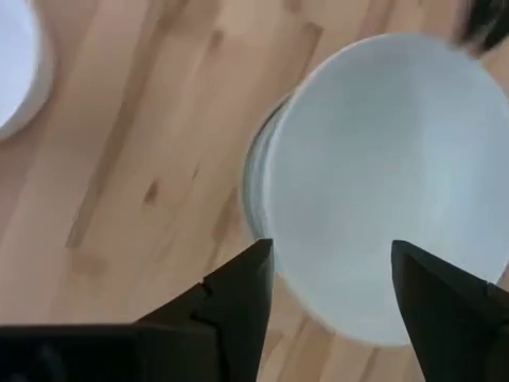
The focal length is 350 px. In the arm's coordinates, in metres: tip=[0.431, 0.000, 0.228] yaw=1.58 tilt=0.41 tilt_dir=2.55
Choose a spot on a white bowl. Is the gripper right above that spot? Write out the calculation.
White bowl: at (5, 53)
Going straight down, the gripper lands at: (258, 212)
Gap right in the image: about -0.195 m
Gap up in the image: about 0.125 m
Image right, in the arm's axes = (cos(yaw), sin(yaw)) = (cos(1.58), sin(1.58)) = (-0.009, 1.000)
Image up, in the arm's axes = (-sin(yaw), cos(yaw)) = (-1.000, -0.009)
Move = gap right * image right + gap up * image up = -0.195 * (-0.009, 1.000) + 0.125 * (-1.000, -0.009) = (-0.123, -0.196) m
Goal = tip + move = (0.431, 0.000) + (-0.123, -0.196) = (0.308, -0.196) m
Length of the move = sqrt((-0.123)^2 + (-0.196)^2) = 0.231 m
Lined up (within 0.02 m)? 0.231 >= 0.02, so no
